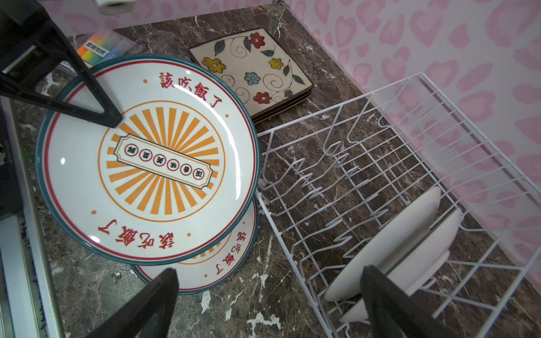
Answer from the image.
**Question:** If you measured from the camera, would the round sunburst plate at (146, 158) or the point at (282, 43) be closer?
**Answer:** The round sunburst plate at (146, 158), by the look of it.

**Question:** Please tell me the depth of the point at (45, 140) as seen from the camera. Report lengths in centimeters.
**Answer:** Roughly 16.5 centimeters from the viewpoint.

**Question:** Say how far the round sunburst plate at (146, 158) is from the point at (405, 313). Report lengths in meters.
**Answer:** Approximately 0.234 meters.

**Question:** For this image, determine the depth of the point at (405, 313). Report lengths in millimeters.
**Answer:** Approximately 62 millimeters.

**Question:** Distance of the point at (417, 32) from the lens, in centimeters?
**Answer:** Roughly 41.1 centimeters.

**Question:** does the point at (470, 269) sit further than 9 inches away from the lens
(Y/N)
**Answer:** Y

